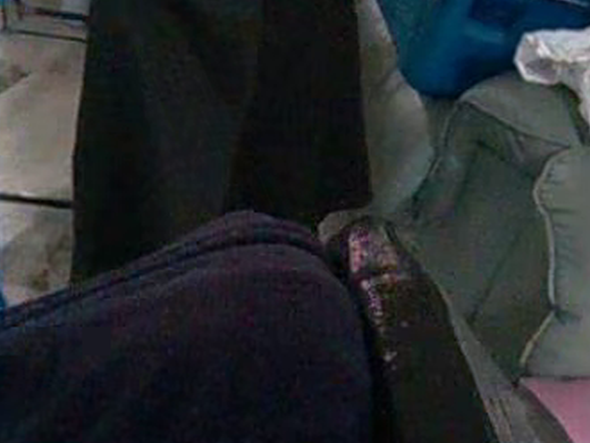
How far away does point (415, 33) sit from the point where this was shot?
40.2 inches
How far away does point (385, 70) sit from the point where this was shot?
45.1 inches
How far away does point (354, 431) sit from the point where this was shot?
2.5 inches
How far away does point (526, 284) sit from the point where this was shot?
29.4 inches
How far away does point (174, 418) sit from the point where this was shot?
2.4 inches
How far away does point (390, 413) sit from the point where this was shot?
2.5 inches
